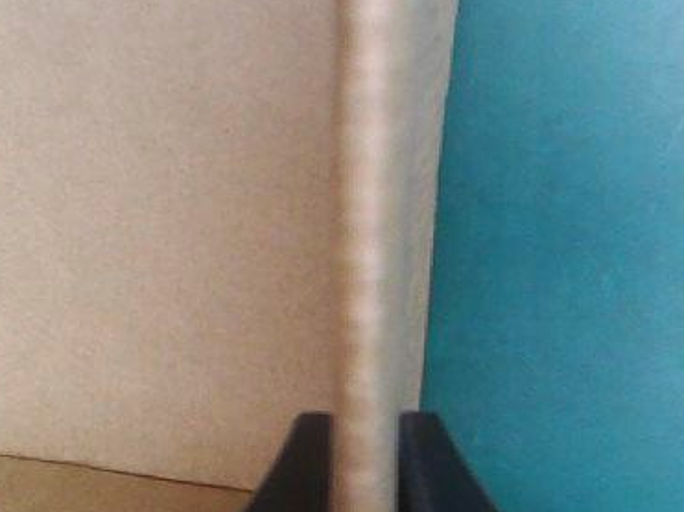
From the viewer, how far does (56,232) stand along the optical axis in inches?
7.66

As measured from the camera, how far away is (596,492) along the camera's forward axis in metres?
0.189

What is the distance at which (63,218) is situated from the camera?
0.193 metres

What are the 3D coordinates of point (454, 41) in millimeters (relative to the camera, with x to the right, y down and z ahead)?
(21, -40, 169)

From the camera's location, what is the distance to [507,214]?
0.579ft

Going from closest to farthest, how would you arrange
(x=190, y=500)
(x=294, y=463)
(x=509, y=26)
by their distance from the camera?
(x=294, y=463) < (x=509, y=26) < (x=190, y=500)

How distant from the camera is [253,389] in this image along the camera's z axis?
0.195 metres

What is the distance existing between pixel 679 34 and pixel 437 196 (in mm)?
52

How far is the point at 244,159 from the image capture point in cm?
18.2

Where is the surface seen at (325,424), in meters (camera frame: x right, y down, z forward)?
(-0.002, 0.021, 0.114)

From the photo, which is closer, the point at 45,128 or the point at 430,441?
the point at 430,441

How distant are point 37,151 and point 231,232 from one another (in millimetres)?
44

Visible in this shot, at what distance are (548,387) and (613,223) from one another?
3.6 centimetres

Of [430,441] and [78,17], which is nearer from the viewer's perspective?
[430,441]

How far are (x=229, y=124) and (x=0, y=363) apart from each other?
78 millimetres

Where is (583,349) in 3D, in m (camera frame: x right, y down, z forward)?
(0.048, 0.019, 0.181)

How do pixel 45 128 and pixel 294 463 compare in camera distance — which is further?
pixel 45 128

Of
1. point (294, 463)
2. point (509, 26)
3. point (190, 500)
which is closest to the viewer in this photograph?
point (294, 463)

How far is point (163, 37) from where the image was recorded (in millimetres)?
178

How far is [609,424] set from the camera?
18.4cm

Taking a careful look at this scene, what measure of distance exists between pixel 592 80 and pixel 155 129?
0.086 meters

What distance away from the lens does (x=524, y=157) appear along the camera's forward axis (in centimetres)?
17.3
